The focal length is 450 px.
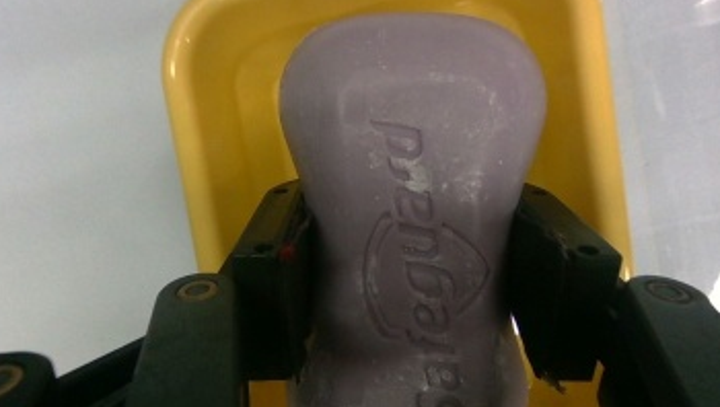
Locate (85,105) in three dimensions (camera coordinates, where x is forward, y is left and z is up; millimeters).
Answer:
(135, 83, 30)

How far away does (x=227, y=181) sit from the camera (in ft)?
0.335

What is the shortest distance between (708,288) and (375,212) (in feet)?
0.363

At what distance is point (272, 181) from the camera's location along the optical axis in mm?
116

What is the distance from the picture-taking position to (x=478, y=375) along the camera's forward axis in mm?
76

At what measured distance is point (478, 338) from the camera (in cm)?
7.5

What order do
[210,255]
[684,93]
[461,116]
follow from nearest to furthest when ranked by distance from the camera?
[461,116] < [210,255] < [684,93]

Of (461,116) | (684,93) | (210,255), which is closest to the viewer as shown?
(461,116)

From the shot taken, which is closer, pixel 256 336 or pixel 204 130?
pixel 256 336

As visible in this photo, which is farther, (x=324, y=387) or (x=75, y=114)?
(x=75, y=114)

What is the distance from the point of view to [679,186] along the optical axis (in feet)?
0.403

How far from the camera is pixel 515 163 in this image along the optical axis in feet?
0.250

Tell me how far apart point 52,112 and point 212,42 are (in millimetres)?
73

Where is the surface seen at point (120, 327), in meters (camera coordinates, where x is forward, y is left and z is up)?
(0.140, 0.075, -0.039)

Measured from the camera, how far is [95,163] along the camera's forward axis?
136 millimetres

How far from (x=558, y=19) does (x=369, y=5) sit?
1.62 inches

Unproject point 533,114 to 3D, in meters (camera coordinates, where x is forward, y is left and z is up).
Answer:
(0.076, -0.030, 0.015)

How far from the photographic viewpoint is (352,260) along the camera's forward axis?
3.06 inches

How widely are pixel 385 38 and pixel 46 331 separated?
0.464 ft

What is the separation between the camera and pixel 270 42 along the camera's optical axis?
108mm

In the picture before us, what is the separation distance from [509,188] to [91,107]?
0.407ft

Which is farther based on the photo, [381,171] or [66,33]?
[66,33]

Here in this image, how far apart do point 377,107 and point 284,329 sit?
0.040m
